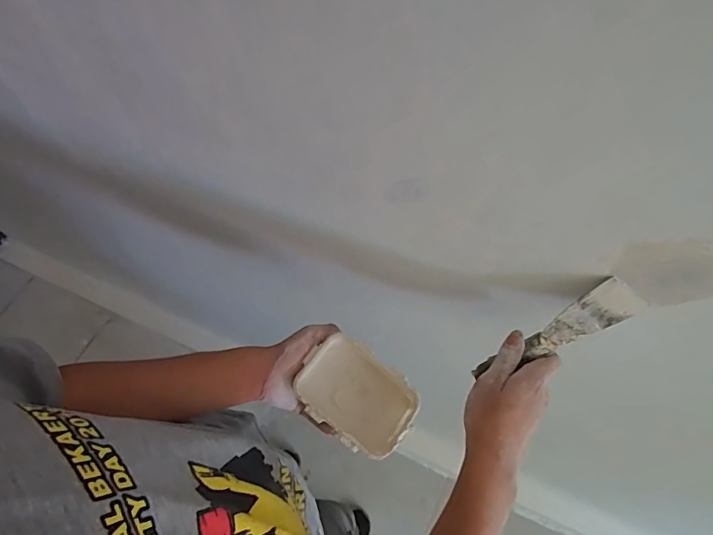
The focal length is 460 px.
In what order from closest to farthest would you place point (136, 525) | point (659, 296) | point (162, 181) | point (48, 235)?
point (136, 525)
point (659, 296)
point (162, 181)
point (48, 235)

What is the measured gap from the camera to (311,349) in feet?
1.835

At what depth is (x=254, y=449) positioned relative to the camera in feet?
1.437

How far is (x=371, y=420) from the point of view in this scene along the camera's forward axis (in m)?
0.566

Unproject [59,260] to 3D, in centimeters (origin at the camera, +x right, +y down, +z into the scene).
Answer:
(-98.1, -2.2, 152.4)

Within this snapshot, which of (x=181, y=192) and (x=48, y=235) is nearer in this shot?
(x=181, y=192)

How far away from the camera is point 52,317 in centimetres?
154.7

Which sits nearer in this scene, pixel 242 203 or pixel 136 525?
pixel 136 525

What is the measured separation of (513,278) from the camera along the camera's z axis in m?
0.462

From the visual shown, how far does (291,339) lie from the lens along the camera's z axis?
558mm

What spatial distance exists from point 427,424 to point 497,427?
106.5cm

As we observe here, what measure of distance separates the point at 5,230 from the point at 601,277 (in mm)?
1734

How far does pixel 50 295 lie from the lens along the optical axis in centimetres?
153.9

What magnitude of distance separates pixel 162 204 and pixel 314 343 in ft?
1.097

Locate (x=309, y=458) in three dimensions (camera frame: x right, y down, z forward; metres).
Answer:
(-0.145, 0.595, 1.433)

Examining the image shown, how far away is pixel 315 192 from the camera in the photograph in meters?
0.480

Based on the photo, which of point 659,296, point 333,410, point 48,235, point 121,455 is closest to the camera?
point 121,455

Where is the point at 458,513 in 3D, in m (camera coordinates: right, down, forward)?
(0.091, 0.217, 0.407)

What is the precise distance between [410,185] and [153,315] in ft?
4.522

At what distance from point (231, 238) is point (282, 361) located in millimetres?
242

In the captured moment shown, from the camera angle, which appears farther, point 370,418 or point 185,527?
point 370,418

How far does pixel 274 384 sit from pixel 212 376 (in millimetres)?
72

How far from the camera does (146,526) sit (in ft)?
0.843
